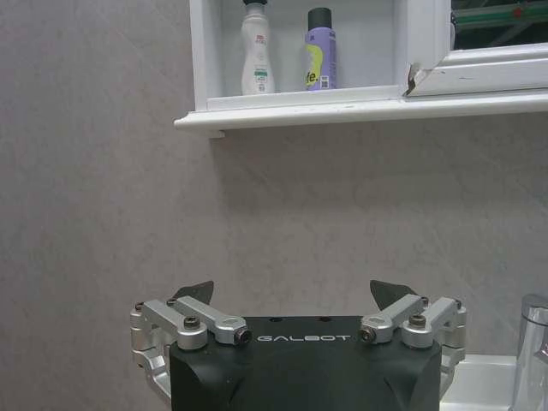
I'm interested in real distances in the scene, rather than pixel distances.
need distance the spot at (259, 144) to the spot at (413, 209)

26.4 centimetres.

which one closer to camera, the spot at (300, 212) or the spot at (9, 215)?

The spot at (300, 212).

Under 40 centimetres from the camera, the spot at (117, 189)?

Nope.

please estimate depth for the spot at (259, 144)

54.6 centimetres.

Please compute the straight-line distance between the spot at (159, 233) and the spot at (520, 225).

58.0 centimetres.

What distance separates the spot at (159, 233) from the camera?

58.8 centimetres.

